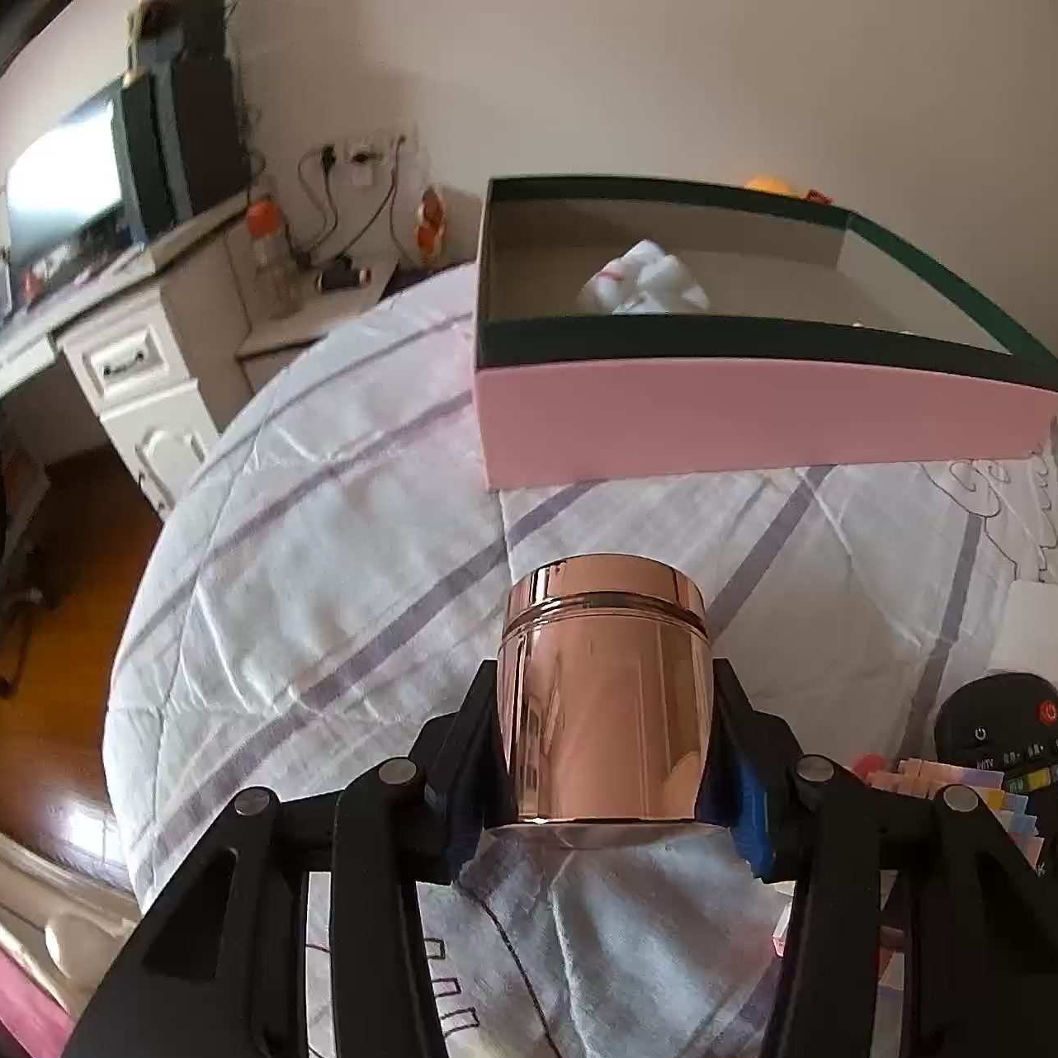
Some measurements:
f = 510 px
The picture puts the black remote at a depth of 3.5 inches.
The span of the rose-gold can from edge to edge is 1.6 inches.
